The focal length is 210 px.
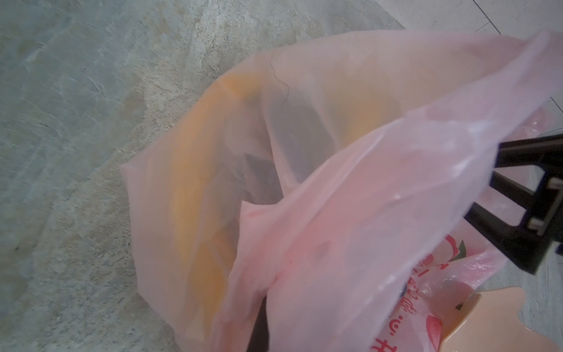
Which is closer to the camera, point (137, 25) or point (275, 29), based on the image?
point (137, 25)

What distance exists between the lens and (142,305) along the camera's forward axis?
0.399 feet

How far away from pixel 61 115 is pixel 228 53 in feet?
0.430

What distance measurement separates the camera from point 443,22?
1.349 ft

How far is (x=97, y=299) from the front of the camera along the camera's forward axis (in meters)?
0.113

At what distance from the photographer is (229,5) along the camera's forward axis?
207 mm

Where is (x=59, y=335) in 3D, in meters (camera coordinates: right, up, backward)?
(-0.119, -0.080, -0.102)

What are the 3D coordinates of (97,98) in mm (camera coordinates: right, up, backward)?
(-124, 49, -136)

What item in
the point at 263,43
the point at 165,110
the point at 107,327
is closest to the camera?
the point at 107,327

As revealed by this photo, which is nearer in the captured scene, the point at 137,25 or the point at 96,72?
the point at 96,72

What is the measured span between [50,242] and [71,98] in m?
0.084

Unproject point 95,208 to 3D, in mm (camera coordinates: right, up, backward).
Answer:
(-115, -18, -122)

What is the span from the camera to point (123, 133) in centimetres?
13.9

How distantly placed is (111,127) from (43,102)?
0.036 meters

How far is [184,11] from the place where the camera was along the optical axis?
18.2cm

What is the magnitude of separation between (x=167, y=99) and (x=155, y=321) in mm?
145

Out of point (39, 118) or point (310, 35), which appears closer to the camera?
point (39, 118)

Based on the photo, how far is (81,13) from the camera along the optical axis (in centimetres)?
14.3

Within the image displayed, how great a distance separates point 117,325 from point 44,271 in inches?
1.88

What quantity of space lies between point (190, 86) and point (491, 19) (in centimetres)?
55.4

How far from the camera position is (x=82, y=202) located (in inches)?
4.72

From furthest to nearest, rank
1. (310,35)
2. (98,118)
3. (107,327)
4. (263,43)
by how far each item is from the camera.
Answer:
(310,35) > (263,43) > (98,118) > (107,327)

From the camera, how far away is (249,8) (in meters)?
0.219
